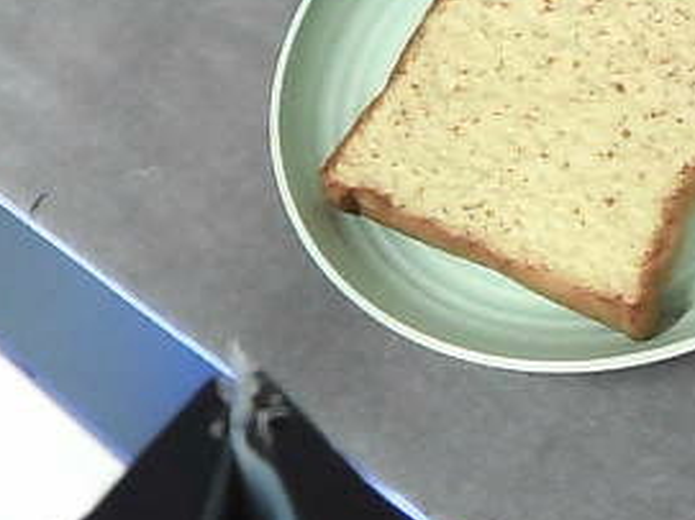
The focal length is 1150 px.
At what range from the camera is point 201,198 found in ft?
1.402

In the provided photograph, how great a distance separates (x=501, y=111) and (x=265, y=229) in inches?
3.76

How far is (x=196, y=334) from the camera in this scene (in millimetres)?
409

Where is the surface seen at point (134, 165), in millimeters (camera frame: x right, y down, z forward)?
(-83, -37, 443)

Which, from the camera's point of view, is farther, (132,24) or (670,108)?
(132,24)

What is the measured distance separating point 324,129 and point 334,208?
36mm

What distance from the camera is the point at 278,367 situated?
395 millimetres

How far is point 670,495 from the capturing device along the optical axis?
0.343 meters

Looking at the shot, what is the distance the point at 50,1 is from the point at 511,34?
214 mm

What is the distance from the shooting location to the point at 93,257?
17.06 inches

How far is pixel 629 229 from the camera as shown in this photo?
1.135 feet

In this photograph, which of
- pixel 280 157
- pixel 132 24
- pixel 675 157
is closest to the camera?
pixel 675 157

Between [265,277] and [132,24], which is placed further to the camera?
[132,24]

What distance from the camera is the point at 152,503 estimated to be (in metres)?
0.098

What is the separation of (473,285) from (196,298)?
0.102m

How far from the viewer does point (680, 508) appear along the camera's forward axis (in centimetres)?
34.1

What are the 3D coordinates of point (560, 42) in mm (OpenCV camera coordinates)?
(68, -71, 378)

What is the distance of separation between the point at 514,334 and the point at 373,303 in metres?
0.044

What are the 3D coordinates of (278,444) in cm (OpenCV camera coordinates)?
(-0.7, 1.8, 11.1)

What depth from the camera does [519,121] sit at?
37.1 centimetres

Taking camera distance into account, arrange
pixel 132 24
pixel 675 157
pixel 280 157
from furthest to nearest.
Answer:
pixel 132 24 > pixel 280 157 > pixel 675 157

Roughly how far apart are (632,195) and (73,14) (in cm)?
25.5

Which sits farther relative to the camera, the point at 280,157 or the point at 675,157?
the point at 280,157
